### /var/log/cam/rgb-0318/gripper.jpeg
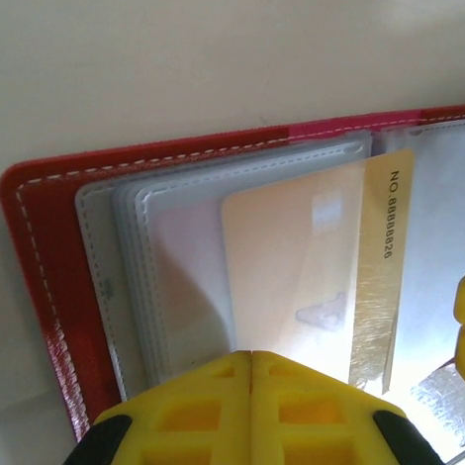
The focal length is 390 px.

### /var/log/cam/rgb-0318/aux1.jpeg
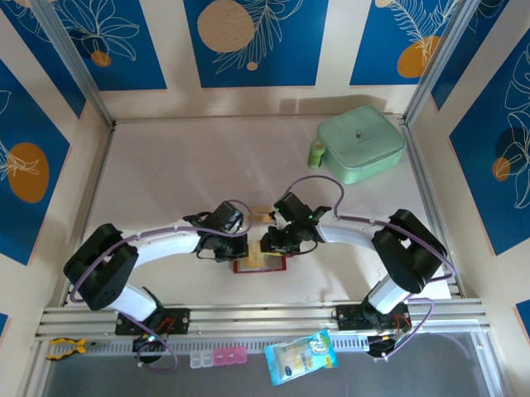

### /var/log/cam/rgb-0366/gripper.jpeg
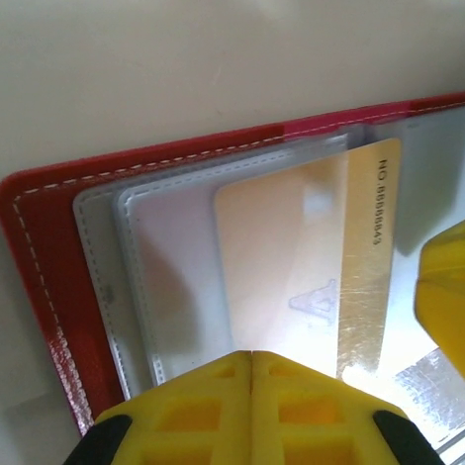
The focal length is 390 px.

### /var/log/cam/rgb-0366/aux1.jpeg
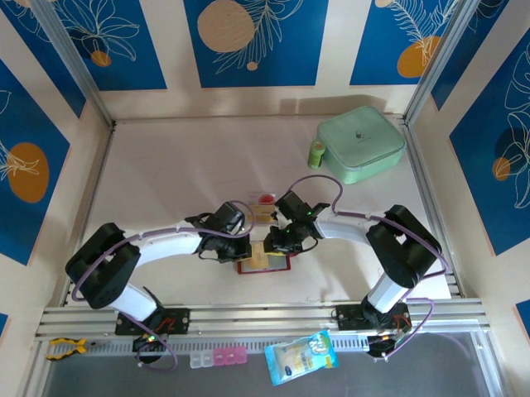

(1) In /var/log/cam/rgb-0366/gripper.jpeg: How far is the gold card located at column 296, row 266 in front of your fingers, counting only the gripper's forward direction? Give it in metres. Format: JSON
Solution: {"result_m": 0.016}
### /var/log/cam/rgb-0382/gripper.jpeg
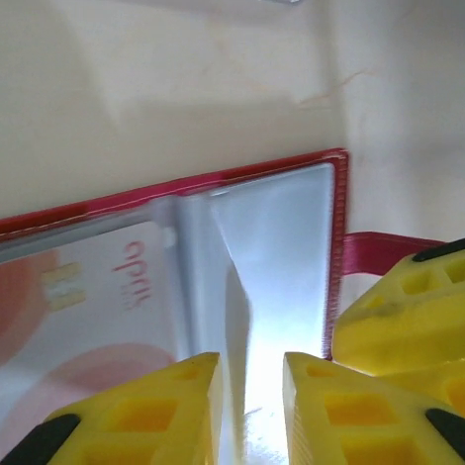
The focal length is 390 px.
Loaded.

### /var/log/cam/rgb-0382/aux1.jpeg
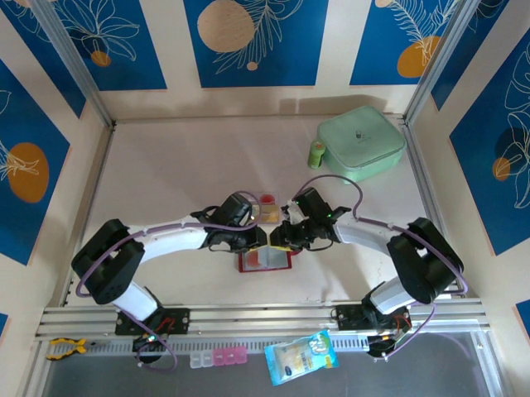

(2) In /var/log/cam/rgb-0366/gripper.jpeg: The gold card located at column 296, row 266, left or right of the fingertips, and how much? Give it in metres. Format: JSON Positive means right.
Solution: {"right_m": 0.011}
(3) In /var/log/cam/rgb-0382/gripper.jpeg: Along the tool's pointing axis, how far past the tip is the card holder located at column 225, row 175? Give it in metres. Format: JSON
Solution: {"result_m": 0.048}
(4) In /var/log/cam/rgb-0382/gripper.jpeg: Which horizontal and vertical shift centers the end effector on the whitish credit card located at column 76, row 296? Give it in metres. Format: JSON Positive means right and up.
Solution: {"right_m": -0.044, "up_m": 0.014}
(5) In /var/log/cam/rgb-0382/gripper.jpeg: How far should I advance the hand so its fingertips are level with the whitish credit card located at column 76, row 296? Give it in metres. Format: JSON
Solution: {"result_m": 0.011}
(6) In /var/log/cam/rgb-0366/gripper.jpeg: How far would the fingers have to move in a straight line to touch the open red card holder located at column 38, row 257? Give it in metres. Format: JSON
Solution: {"result_m": 0.054}
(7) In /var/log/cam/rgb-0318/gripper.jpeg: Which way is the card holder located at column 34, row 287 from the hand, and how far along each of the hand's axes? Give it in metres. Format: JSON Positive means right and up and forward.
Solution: {"right_m": -0.042, "up_m": 0.030, "forward_m": -0.008}
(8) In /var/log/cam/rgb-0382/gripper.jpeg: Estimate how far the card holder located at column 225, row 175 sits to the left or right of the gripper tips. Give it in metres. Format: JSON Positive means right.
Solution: {"right_m": -0.008}
